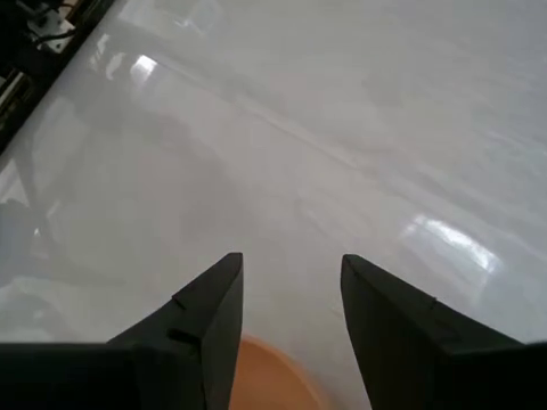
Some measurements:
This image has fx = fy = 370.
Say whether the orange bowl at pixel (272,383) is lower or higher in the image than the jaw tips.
lower
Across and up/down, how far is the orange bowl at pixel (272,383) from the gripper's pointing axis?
left by 0.1 cm, down by 13.8 cm
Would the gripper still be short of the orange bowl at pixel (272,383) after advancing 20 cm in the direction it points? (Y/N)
N
